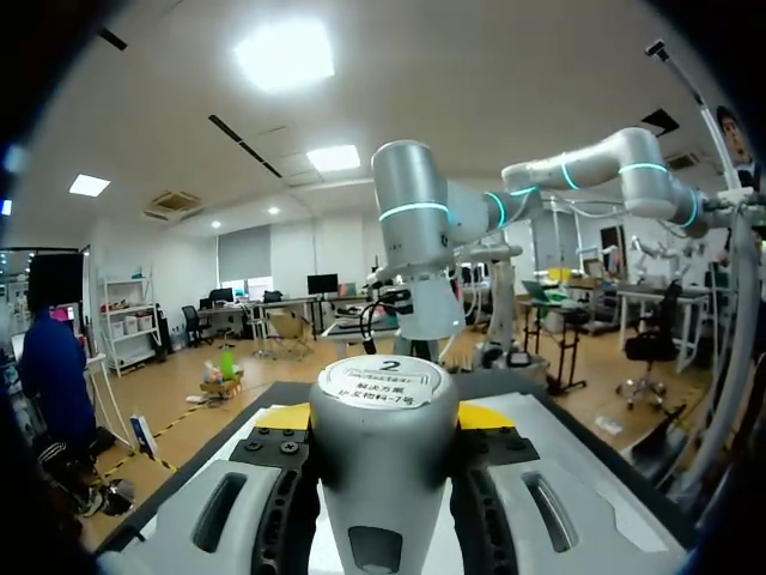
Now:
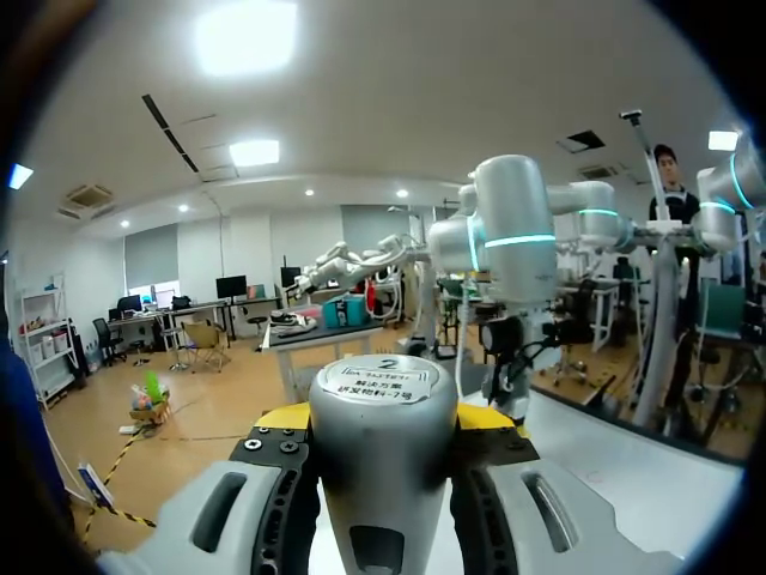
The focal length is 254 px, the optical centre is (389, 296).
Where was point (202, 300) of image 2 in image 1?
[294, 295]
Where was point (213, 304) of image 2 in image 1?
[303, 299]
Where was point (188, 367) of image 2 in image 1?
[270, 354]
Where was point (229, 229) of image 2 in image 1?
[322, 230]
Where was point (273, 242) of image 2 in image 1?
[365, 243]
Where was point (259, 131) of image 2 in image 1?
[331, 138]
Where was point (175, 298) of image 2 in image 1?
[266, 292]
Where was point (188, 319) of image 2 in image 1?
[277, 311]
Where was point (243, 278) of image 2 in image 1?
[335, 276]
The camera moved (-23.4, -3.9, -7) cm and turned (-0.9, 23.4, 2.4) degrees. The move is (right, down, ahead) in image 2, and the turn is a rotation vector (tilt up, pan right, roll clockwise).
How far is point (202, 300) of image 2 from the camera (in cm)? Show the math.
Match in image 1: (294, 295)
Lens distortion: too large to triangulate
Depth by eye ≈ 400.6 cm
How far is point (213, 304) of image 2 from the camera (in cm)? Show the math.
Match in image 1: (303, 299)
Lens distortion: too large to triangulate
Depth by eye ≈ 368.8 cm
